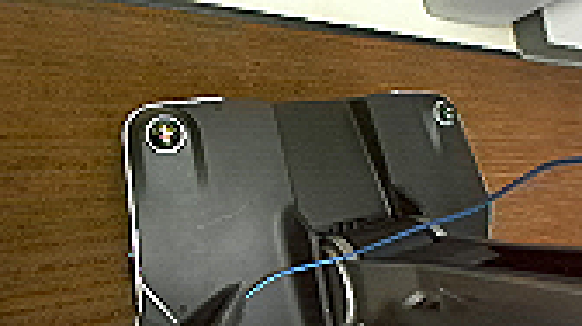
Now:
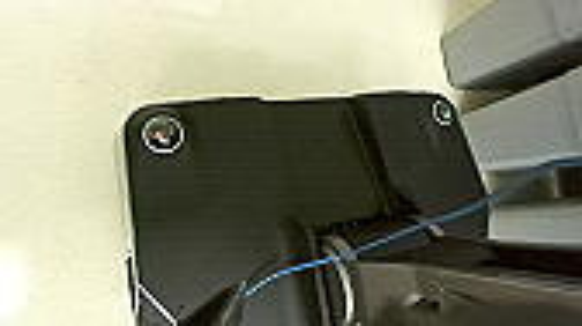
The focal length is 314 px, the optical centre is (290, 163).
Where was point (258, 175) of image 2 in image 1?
[259, 174]
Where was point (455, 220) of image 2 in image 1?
[456, 220]
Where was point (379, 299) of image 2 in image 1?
[381, 300]
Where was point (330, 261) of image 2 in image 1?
[334, 262]
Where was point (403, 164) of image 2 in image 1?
[404, 164]
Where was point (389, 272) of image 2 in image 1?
[389, 270]
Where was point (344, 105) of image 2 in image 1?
[345, 106]
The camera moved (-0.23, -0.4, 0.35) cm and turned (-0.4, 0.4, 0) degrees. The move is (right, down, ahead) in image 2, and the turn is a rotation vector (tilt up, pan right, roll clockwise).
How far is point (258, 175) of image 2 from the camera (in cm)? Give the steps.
Same point in image 1: (259, 174)
Lens distortion: small
With the camera's turn undone = (259, 174) rotated by (0.4, -0.4, 0) degrees = (257, 172)
Shift in y = 172 - 175 = -3 px, too small to triangulate
Depth by eye ≈ 46.9 cm
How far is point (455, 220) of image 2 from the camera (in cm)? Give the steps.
Same point in image 1: (456, 220)
Lens distortion: small
With the camera's turn undone = (456, 220) rotated by (0.4, -0.4, 0) degrees = (453, 218)
Shift in x = 453 - 455 = -2 px, too small to triangulate
Depth by eye ≈ 56.9 cm
